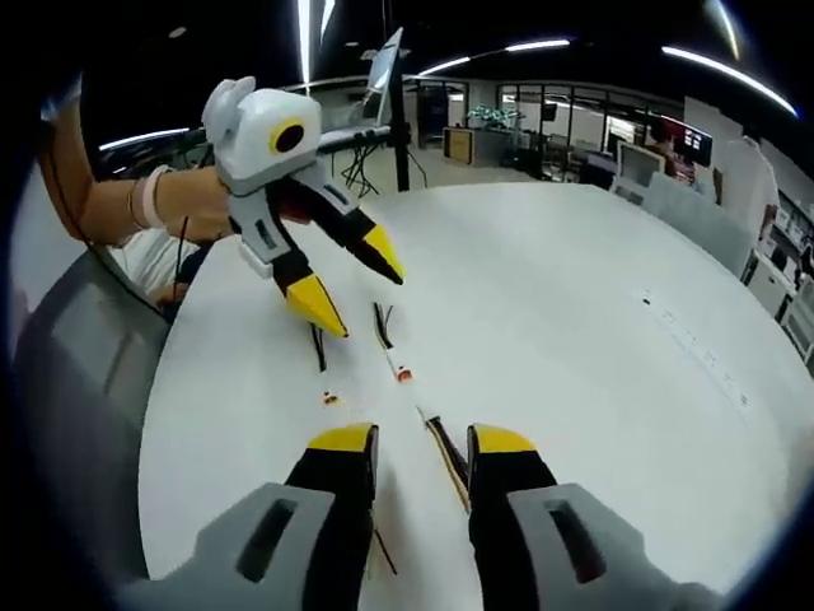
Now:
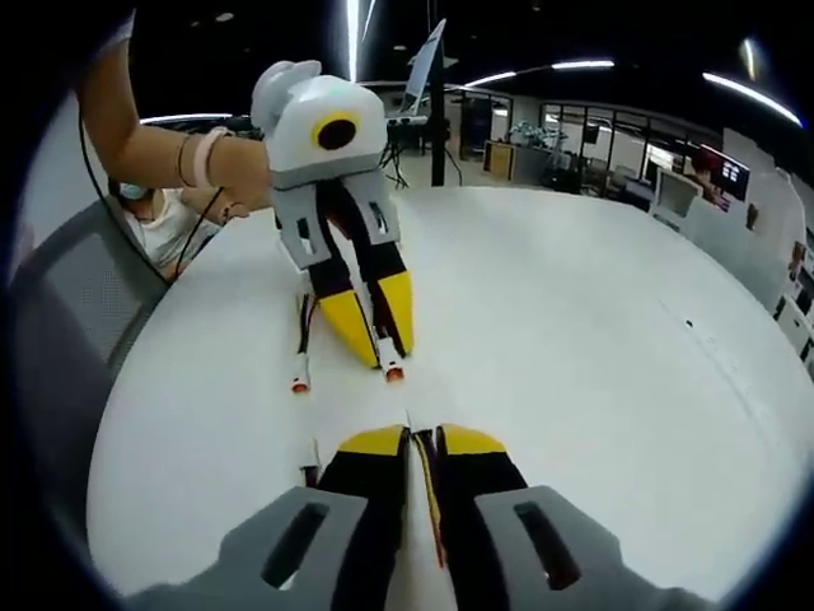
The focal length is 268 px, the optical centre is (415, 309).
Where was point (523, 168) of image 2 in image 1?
[483, 151]
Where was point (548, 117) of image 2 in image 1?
[505, 98]
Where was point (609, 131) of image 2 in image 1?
[567, 107]
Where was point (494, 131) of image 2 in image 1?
[451, 117]
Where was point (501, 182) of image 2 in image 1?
[464, 169]
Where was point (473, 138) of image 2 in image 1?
[431, 126]
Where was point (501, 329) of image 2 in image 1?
[481, 326]
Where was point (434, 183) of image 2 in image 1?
[401, 188]
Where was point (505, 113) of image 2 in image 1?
[461, 98]
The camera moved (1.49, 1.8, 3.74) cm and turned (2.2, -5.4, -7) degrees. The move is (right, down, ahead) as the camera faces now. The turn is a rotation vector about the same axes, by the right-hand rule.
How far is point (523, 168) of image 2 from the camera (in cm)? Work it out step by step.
In image 1: (483, 151)
Lens distortion: too large to triangulate
Estimated depth ≈ 410.1 cm
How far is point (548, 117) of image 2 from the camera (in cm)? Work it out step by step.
In image 1: (505, 98)
Lens distortion: too large to triangulate
Estimated depth ≈ 422.6 cm
